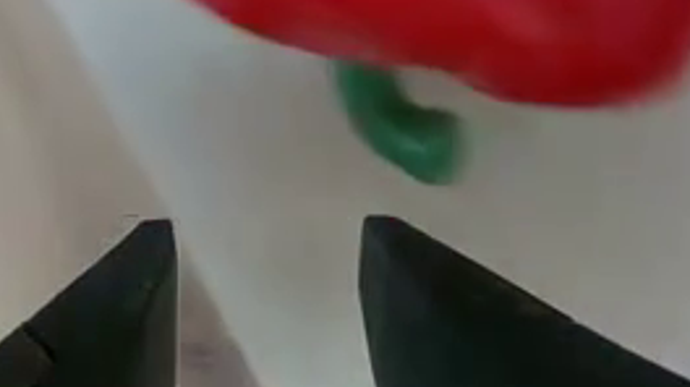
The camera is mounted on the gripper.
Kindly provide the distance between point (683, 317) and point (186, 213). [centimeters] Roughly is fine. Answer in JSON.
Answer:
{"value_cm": 7}
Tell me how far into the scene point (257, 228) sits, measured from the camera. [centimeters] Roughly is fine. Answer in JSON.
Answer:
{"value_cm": 13}
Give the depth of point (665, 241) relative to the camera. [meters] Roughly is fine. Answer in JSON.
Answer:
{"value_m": 0.12}
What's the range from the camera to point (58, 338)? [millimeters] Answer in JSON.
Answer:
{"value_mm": 71}
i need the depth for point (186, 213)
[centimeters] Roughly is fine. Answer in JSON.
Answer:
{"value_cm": 13}
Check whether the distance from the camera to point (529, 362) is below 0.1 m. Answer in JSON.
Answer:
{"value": true}
